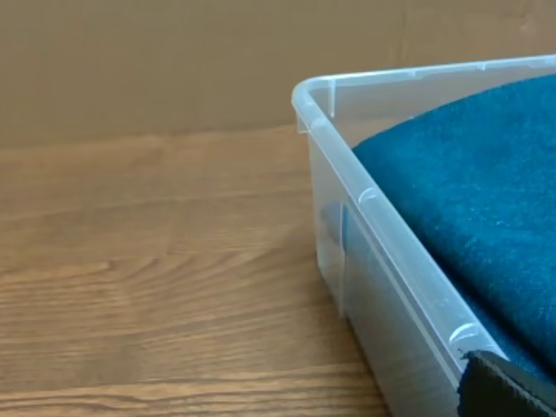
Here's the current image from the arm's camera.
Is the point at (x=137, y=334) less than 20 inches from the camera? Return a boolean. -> True
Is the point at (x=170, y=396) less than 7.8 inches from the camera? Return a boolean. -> False
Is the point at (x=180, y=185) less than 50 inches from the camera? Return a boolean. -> True
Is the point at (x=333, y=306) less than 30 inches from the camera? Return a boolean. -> True
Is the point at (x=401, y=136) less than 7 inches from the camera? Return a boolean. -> False
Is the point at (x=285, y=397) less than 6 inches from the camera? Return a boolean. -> False
